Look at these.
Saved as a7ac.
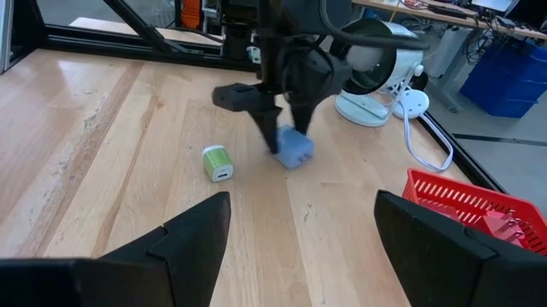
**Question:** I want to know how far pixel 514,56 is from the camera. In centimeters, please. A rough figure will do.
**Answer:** 233cm

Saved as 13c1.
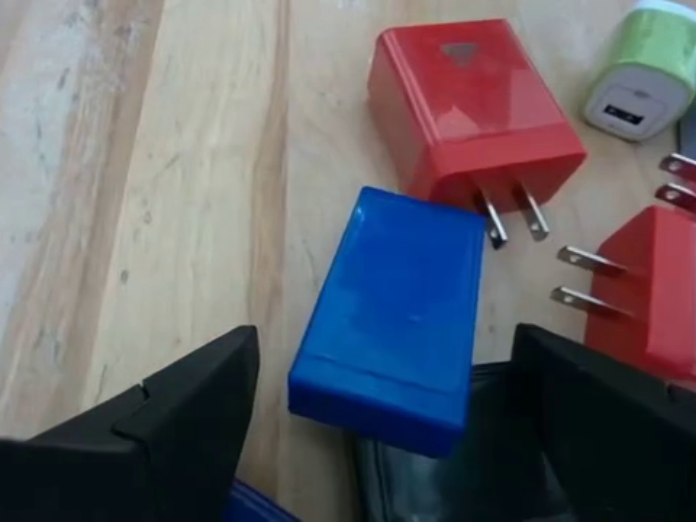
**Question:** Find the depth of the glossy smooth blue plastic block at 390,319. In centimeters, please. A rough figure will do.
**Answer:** 10cm

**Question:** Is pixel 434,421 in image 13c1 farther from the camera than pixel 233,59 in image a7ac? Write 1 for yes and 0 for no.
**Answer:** 0

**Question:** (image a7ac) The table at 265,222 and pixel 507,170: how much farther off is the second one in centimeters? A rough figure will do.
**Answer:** 169cm

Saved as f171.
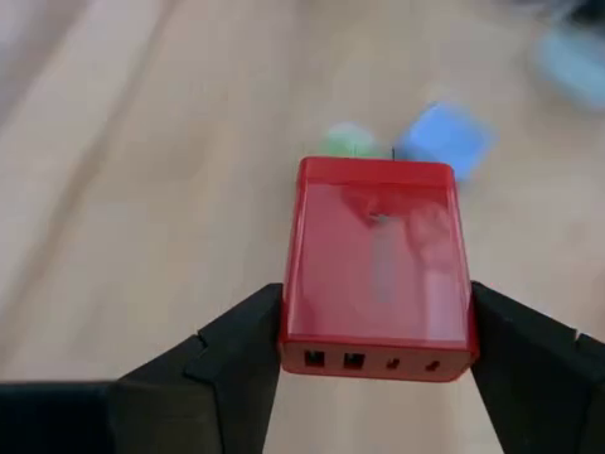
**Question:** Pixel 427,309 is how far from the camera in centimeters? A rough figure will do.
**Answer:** 9cm

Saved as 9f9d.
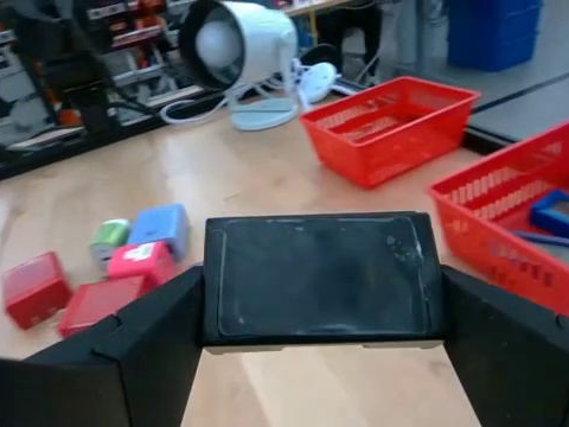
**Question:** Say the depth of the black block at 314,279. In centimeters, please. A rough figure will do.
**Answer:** 9cm

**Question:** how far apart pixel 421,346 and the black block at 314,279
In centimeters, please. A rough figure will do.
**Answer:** 3cm

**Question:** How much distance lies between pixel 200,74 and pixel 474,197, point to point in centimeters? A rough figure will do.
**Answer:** 38cm

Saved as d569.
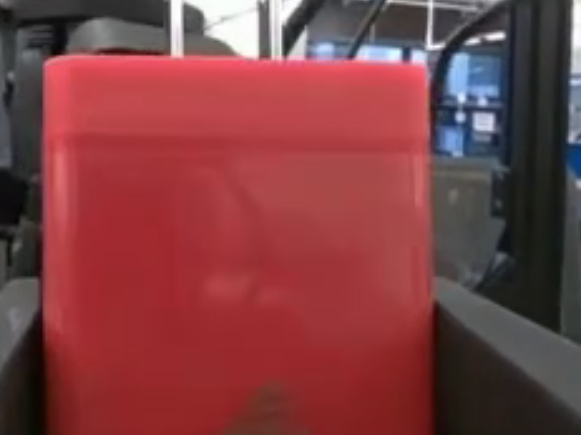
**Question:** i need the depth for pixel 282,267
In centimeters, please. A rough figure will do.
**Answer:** 10cm

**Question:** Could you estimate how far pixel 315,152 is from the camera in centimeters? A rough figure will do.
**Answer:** 10cm

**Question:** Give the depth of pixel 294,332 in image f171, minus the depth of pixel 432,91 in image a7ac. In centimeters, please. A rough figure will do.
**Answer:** -266cm

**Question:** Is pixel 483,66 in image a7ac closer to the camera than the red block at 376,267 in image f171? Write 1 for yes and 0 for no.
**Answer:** 0

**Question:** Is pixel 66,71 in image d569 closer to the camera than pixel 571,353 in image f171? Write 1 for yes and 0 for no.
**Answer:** 0

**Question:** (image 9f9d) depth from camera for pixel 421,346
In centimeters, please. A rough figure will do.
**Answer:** 9cm

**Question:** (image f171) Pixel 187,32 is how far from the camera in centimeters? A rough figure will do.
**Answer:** 27cm

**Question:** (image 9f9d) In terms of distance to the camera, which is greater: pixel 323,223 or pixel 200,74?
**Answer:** pixel 200,74

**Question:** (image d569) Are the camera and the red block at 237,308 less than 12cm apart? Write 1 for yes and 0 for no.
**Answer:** 1

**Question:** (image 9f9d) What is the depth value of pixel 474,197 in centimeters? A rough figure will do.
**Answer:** 28cm

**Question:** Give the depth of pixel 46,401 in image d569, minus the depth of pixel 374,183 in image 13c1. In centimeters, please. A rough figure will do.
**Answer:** -5cm

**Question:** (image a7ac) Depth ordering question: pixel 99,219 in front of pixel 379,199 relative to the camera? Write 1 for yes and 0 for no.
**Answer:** 0

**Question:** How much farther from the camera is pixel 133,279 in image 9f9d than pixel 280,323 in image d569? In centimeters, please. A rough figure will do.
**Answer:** 19cm

